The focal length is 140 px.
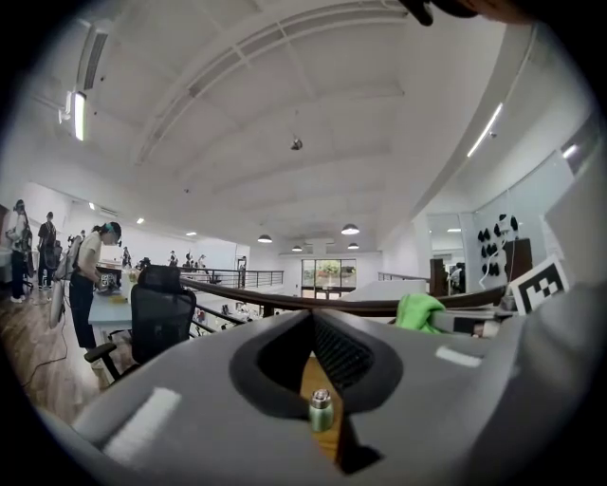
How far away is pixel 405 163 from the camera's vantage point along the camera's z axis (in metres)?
2.045

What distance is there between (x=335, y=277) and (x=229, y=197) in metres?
5.437

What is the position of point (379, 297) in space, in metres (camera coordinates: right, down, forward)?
(1.092, 0.841, 1.885)

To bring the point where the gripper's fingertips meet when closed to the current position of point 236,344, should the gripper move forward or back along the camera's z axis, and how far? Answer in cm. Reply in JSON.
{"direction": "back", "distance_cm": 5.2}

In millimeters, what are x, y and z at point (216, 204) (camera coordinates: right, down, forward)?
(-3038, -1240, 4288)

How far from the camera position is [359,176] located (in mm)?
3285

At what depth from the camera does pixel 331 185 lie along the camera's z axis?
3688 millimetres

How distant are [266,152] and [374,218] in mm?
4502

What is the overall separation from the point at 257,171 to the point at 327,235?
434.3 cm

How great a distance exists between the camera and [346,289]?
20.001 ft

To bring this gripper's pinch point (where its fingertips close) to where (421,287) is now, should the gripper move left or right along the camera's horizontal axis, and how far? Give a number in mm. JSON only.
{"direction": "right", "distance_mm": 1697}

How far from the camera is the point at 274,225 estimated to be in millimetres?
5874

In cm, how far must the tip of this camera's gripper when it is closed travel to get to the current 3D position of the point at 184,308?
104.2

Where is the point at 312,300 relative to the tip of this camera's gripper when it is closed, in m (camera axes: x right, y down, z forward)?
(0.027, 0.267, 0.619)

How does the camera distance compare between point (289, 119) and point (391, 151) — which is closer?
point (289, 119)

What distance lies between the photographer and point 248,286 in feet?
17.986

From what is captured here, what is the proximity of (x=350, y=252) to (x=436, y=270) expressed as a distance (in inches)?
199.58

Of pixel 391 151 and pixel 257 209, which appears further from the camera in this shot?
pixel 257 209

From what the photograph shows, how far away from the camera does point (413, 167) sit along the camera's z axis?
1.793m

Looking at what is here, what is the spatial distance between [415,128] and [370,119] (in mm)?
838

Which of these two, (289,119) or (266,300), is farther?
(289,119)

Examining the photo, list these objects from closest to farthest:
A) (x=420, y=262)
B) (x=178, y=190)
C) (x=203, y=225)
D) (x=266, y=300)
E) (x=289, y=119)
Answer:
(x=266, y=300) → (x=289, y=119) → (x=420, y=262) → (x=178, y=190) → (x=203, y=225)

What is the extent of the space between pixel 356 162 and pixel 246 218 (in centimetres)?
439.2

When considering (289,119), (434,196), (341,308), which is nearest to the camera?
(341,308)

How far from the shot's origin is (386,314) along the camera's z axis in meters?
0.581

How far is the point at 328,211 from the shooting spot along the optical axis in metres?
4.917

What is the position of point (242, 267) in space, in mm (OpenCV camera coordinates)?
(-2633, 1086, 5521)
